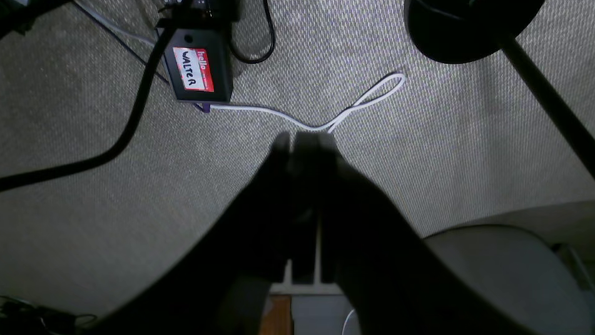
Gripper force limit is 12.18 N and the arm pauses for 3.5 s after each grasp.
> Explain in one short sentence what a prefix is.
A prefix is a group of letters added to the start of a word to change its meaning.
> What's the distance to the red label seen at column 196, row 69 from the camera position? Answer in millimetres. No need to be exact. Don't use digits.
five hundred sixty-seven millimetres
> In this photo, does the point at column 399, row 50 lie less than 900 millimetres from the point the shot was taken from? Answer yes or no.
yes
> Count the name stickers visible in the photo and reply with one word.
One
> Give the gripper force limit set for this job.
12.18 N
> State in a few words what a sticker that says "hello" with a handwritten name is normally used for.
Showing someone's name
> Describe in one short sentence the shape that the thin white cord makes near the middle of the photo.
It forms a narrow loop with its ends crossing.
